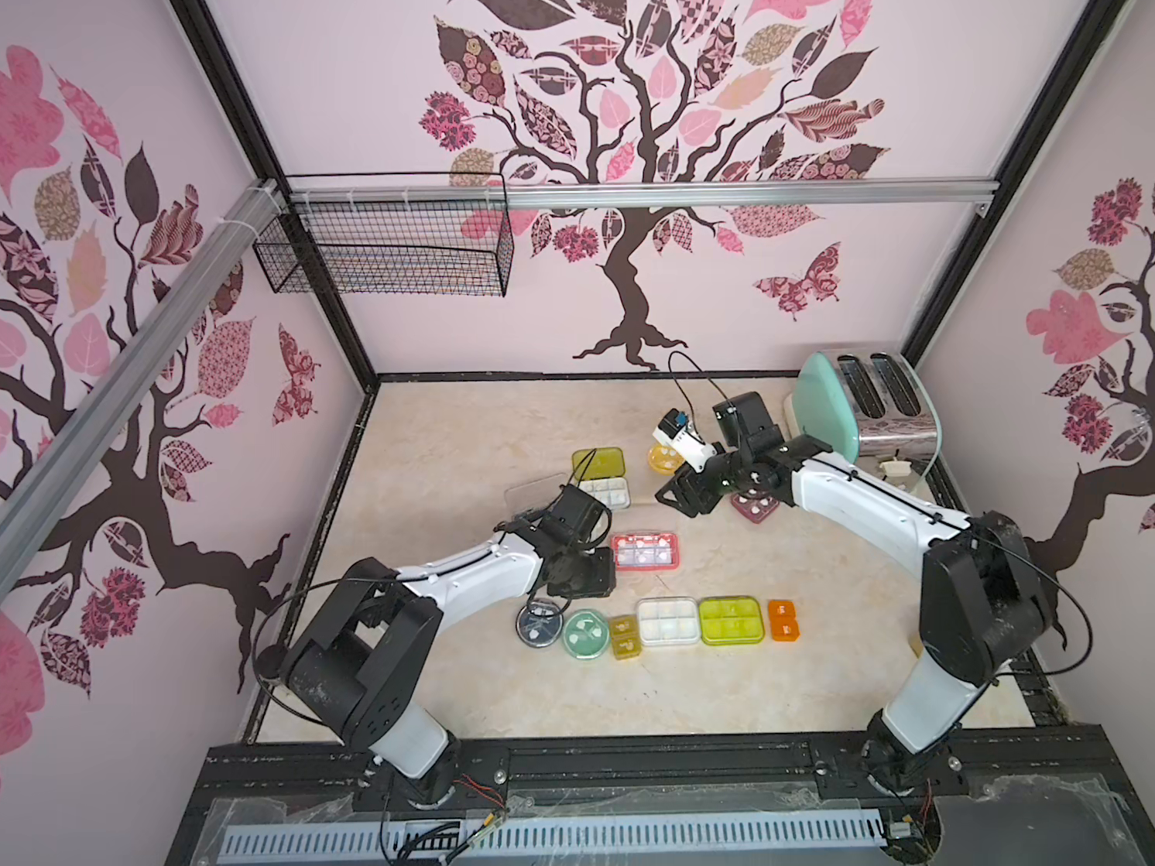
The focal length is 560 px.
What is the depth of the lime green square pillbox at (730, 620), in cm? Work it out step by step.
Edge pixels: (697, 620), (762, 620)
Real size ~ 10.2 cm
Size in pixels = 762 - 697 = 65 px
Distance from the camera = focal length * real size / size in pixels = 560 * 10.2 / 65 = 87.9 cm
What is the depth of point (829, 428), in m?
0.931
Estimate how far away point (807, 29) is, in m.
0.784
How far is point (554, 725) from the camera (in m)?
0.794
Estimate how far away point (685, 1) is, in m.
0.759
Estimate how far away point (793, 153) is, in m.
0.920
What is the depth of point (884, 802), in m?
0.721
